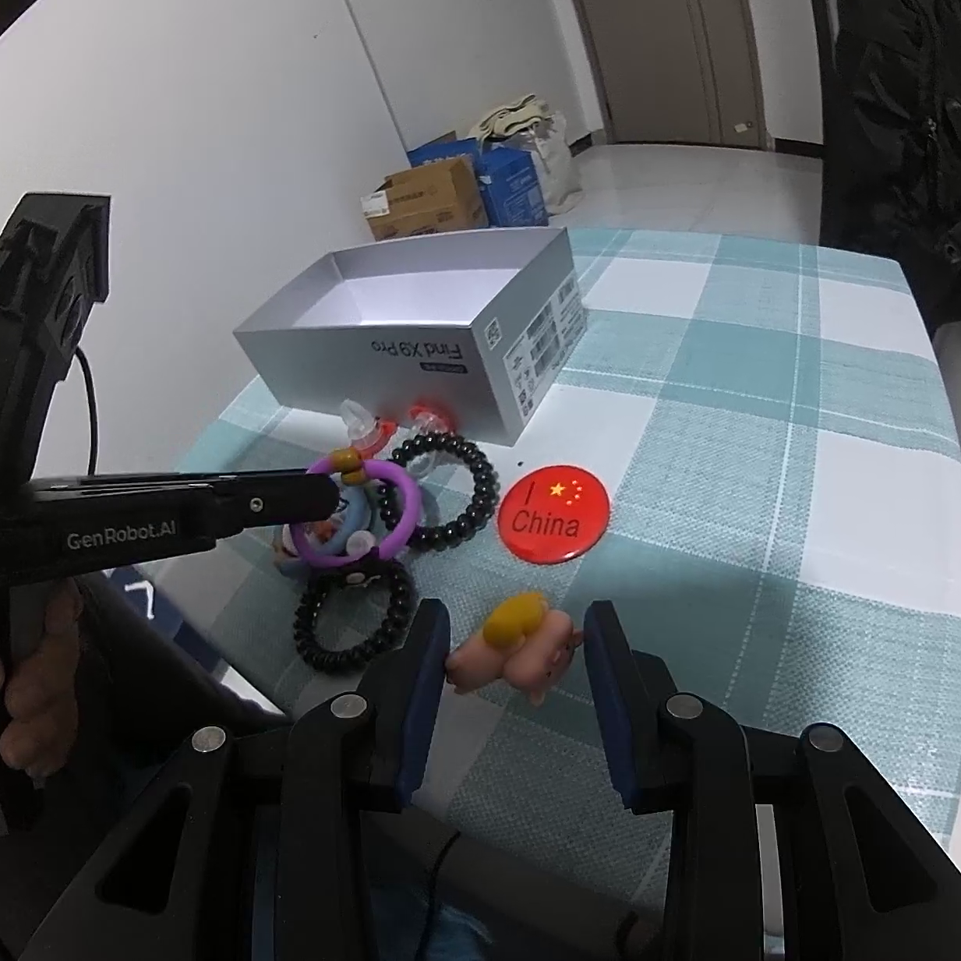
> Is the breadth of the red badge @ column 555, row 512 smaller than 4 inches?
Yes
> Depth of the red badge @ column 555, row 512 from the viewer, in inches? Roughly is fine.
7 inches
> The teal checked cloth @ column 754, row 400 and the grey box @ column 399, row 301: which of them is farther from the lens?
The grey box
